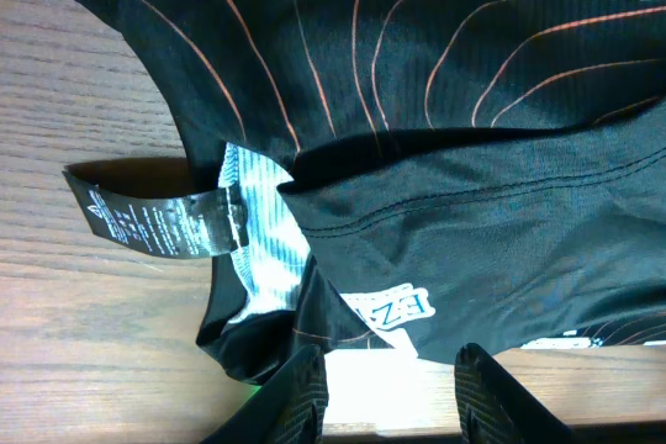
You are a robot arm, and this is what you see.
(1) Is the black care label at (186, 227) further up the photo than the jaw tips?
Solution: Yes.
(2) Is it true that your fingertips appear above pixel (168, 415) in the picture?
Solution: Yes.
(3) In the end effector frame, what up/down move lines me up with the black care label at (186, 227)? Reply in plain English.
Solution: 11 mm up.
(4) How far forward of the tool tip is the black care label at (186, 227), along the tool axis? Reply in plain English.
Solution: Around 50 mm forward.
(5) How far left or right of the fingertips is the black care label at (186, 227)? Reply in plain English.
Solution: That's 69 mm left.
